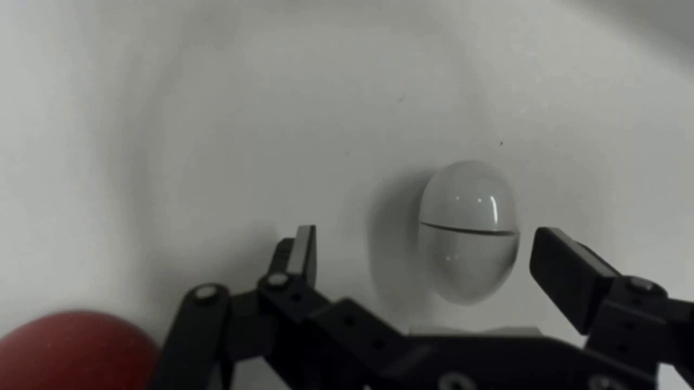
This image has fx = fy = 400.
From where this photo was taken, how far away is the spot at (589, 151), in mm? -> 193 mm.
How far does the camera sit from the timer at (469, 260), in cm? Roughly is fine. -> 16 cm.
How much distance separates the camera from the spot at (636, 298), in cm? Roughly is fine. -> 11 cm.
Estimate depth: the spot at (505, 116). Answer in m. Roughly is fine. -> 0.19 m.
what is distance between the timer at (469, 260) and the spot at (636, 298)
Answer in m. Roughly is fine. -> 0.06 m.
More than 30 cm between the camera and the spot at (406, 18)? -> No.
